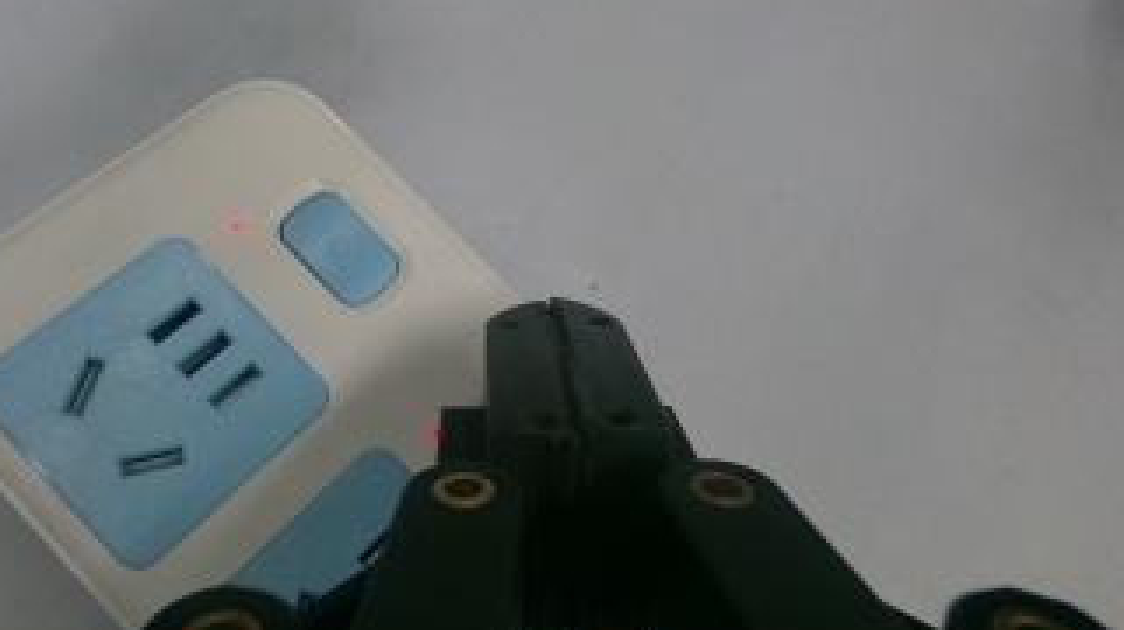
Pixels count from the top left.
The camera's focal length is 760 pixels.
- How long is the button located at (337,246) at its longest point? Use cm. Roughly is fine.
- 2cm
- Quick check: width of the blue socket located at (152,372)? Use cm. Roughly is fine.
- 3cm
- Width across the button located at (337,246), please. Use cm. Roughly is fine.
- 1cm
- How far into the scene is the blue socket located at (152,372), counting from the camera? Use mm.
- 103mm
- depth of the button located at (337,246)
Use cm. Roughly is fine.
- 11cm
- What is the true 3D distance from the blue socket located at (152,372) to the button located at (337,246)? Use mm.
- 32mm
